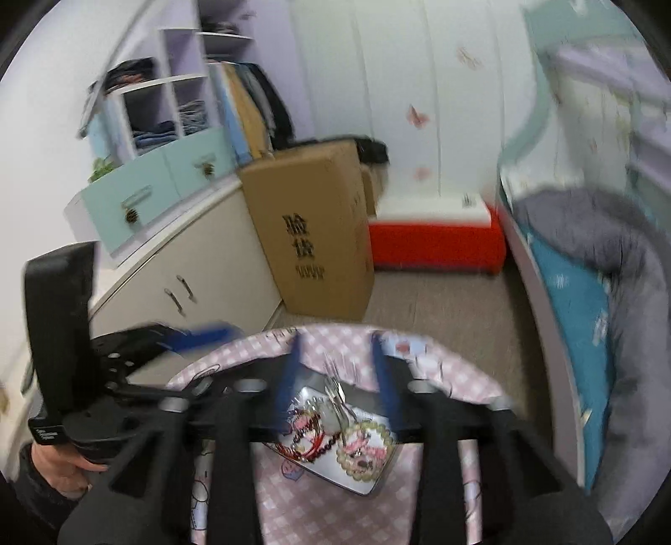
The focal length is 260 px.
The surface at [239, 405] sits 0.07 m from the camera.
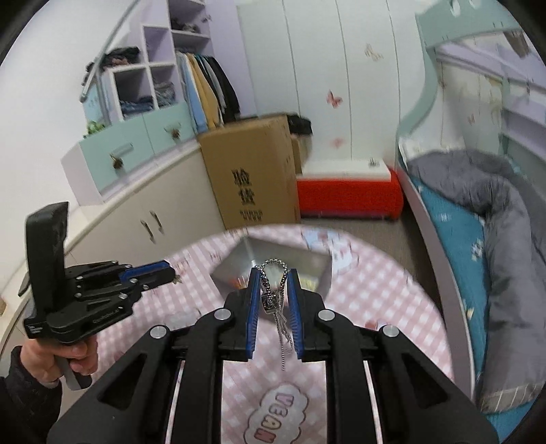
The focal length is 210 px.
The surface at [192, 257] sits 0.41 m from the camera.
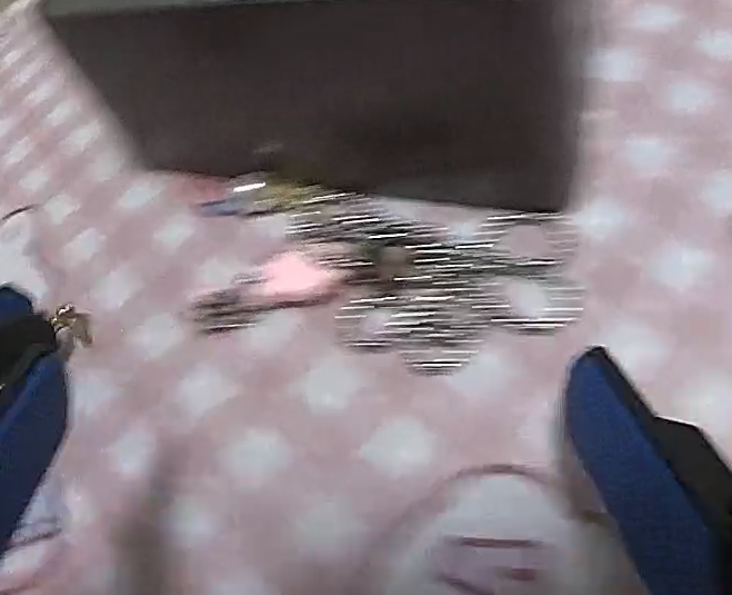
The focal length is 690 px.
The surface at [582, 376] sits 0.11 m from the camera.
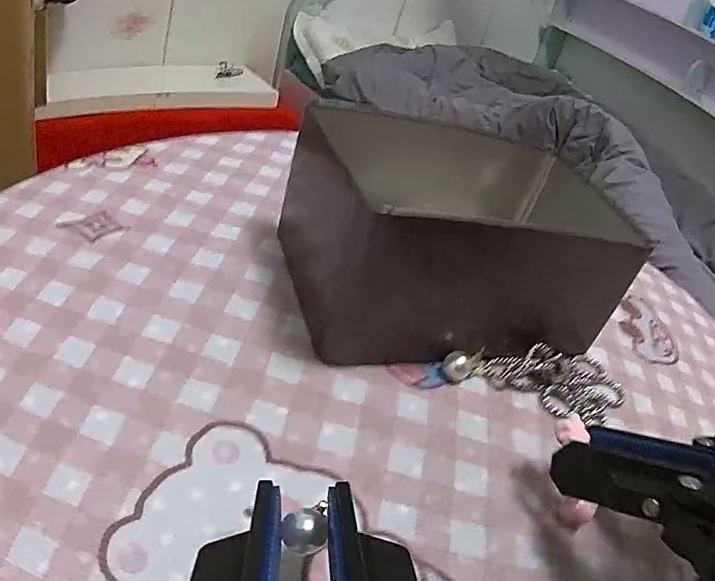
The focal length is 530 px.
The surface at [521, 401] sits 0.21 m from the camera.
